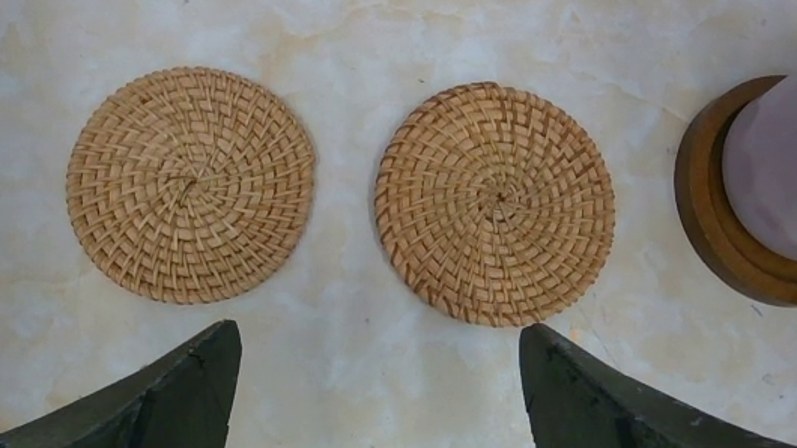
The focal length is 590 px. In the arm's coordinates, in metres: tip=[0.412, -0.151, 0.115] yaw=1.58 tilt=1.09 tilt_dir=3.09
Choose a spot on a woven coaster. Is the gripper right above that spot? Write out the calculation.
Woven coaster: at (496, 214)
Where the gripper would land: (353, 358)
Gap right in the image ≈ 0.061 m
Gap up in the image ≈ 0.061 m
Image right, in the arm's axes = (cos(yaw), sin(yaw)) = (cos(1.58), sin(1.58)) = (-0.009, 1.000)
Image up, in the arm's axes = (-sin(yaw), cos(yaw)) = (-1.000, -0.009)
Move = gap right × image right + gap up × image up = 0.061 × (-0.009, 1.000) + 0.061 × (-1.000, -0.009) = (-0.062, 0.060) m
New position = tip + move = (0.412, -0.151) + (-0.062, 0.060) = (0.350, -0.091) m
Length of the move = √((-0.062)² + 0.060²) = 0.086 m
Lined up (within 0.02 m)? 0.086 ≥ 0.02, so no
